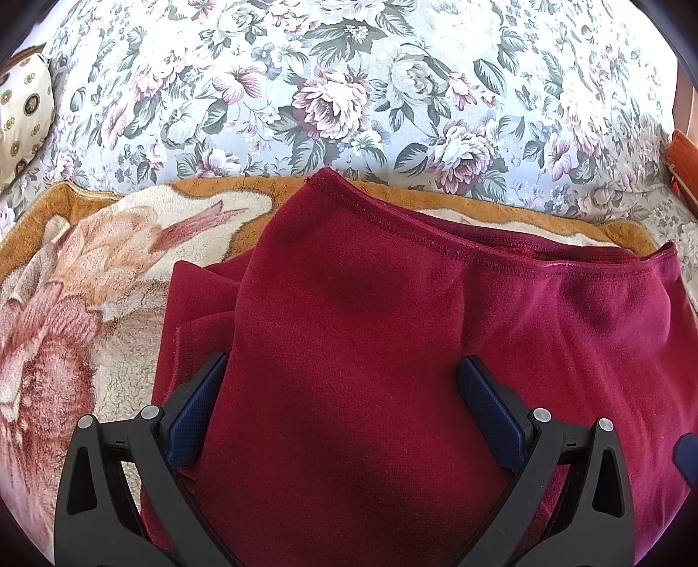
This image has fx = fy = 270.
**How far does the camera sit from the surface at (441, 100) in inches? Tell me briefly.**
That's 9 in.

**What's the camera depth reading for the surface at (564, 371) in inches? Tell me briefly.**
Looks like 4 in.

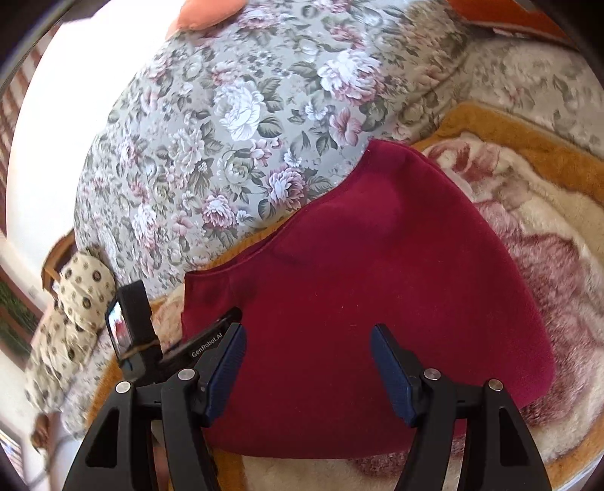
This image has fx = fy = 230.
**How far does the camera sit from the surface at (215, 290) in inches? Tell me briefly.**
That's 12 in.

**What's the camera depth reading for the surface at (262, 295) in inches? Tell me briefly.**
Looks like 10 in.

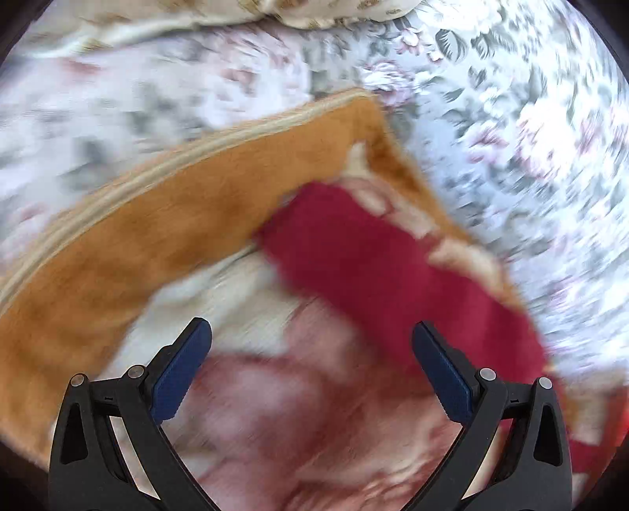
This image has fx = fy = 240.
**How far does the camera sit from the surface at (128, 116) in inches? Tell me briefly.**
That's 3 in.

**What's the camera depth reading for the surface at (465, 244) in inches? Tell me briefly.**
Looks like 10 in.

